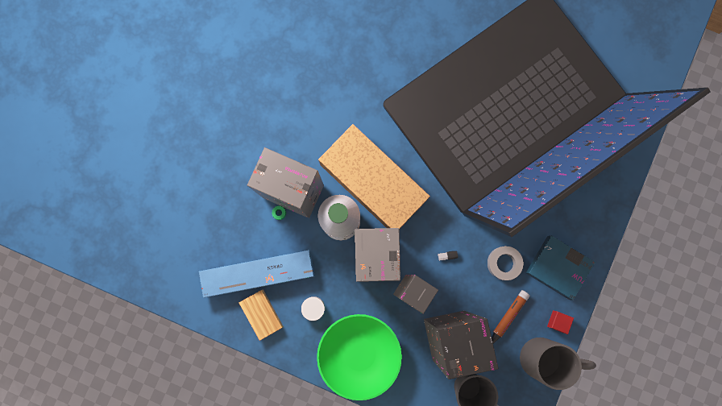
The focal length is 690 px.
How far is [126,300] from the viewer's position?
118.2 centimetres

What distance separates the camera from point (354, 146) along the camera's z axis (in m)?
1.145

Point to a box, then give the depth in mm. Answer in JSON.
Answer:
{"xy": [461, 344], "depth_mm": 959}

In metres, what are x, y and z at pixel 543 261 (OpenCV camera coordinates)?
(0.309, 0.099, 1.163)

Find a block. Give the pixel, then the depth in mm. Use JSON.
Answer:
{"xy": [261, 314], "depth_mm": 1157}

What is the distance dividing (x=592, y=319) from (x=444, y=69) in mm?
1062

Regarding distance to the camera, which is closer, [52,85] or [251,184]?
[251,184]

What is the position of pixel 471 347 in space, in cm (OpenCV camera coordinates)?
(15.4, 20.1, 95.8)

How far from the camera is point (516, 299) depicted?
1170mm

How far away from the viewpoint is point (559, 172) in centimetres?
105.8

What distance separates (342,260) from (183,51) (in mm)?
469

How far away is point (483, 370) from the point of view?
0.955m

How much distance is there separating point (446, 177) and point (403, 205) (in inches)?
4.26

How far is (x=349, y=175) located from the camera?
1.140 metres

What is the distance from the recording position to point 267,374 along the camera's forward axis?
1.935 meters

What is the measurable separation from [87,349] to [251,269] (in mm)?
1033

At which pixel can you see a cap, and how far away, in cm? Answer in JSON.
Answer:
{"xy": [313, 308], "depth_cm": 115.4}

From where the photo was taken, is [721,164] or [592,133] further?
[721,164]

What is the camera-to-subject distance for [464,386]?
116.3 cm

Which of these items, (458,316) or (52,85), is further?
(52,85)
